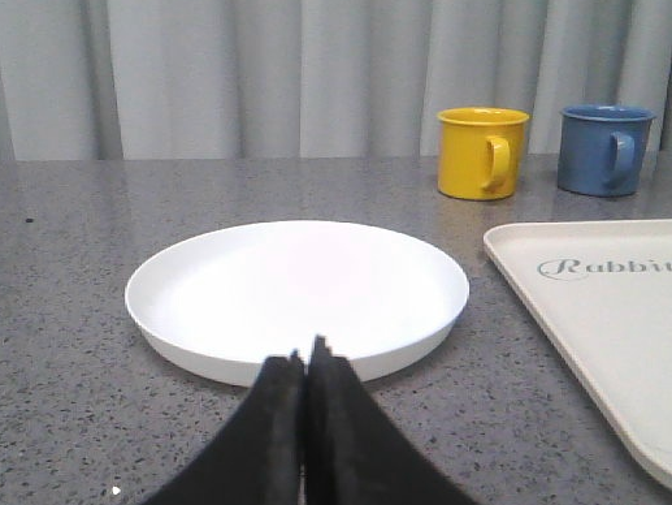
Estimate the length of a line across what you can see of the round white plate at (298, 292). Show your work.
True size ≈ 17.3 cm
Opposite edges: (127, 311), (470, 293)
Apparent size = sqrt((470 - 127)^2 + (311 - 293)^2) = 343 px
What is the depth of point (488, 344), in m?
0.322
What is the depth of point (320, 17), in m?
0.667
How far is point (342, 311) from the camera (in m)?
0.361
